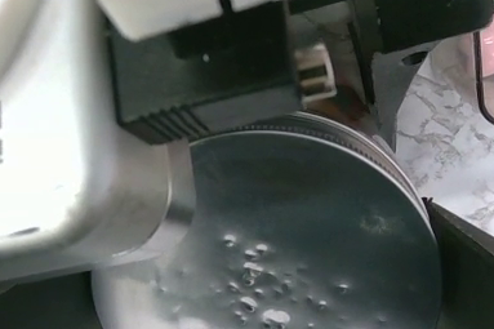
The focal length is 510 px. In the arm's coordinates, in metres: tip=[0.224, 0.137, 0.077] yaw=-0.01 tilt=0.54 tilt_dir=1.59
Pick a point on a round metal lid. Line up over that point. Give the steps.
Round metal lid: at (292, 307)
Spot straight below the gripper: (267, 217)
Error right in the image ~ 0.007 m
Error up in the image ~ -0.008 m
Image right, in the arm's axes = (cos(yaw), sin(yaw)) = (cos(-0.01), sin(-0.01)) = (1.000, -0.010)
Image up, in the arm's axes = (-sin(yaw), cos(yaw)) = (0.010, 1.000)
Move = error right * image right + error up * image up = 0.007 * (1.000, -0.010) + (-0.008) * (0.010, 1.000) = (0.007, -0.008) m
Target = tip + move = (0.224, 0.137) + (0.007, -0.008) = (0.231, 0.129) m
Length of the move = sqrt(0.007**2 + (-0.008)**2) = 0.011 m
Lined up already (within 0.02 m)? 0.011 < 0.02, so yes
